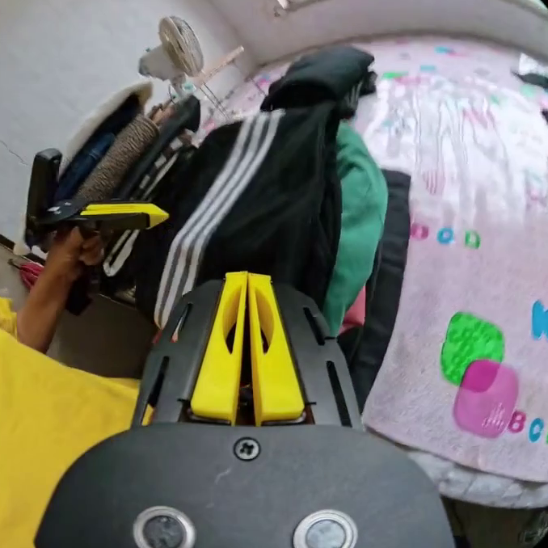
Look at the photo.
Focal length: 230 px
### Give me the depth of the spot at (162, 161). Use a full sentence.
From where the picture was taken, the spot at (162, 161) is about 16.1 inches away.

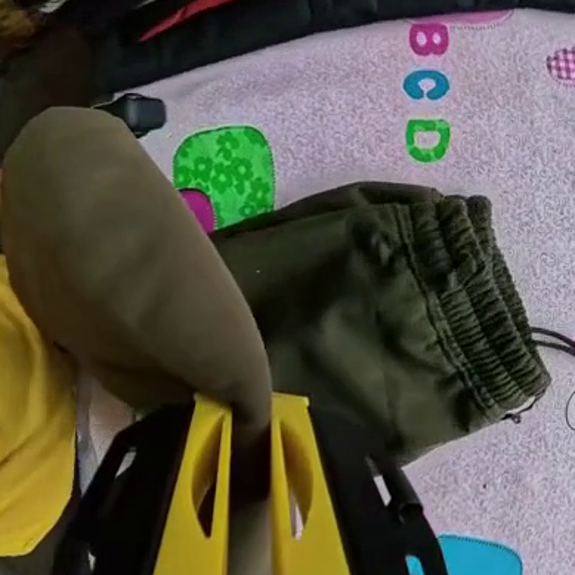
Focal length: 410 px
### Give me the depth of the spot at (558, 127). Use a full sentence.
From where the picture was taken, the spot at (558, 127) is about 15.2 inches away.

